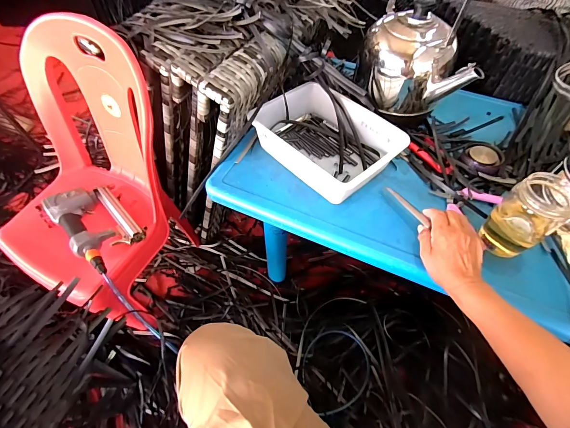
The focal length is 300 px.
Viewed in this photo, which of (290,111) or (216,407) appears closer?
(216,407)

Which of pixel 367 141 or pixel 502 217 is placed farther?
pixel 367 141

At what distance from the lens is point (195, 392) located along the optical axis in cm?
47.4

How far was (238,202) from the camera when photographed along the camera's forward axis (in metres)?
0.581

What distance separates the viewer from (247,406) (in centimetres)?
43.7

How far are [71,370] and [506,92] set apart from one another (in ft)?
3.428

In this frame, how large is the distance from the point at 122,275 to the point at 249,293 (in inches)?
15.64

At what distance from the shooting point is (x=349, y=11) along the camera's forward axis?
0.770 metres

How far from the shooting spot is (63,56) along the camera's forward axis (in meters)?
0.615

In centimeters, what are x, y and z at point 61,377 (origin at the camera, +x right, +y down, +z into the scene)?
(-29.1, 21.2, 39.4)

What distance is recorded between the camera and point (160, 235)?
0.735 metres

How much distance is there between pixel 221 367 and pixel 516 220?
506 mm

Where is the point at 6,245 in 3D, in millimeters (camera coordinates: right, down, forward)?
(-646, 73, 703)

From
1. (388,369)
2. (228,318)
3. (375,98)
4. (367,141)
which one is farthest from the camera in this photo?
(228,318)

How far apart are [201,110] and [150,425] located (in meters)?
0.759

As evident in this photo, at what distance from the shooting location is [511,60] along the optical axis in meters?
0.737

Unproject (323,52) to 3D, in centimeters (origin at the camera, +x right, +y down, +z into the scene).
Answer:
(7.6, -31.6, 59.6)

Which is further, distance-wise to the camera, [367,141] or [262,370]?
[367,141]

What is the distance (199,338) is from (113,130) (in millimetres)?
541

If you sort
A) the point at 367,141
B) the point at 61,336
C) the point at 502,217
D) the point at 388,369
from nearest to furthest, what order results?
the point at 61,336
the point at 502,217
the point at 367,141
the point at 388,369

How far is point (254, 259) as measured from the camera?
1.041 m

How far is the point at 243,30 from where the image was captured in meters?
0.591

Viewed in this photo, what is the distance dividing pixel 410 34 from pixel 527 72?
0.325 meters
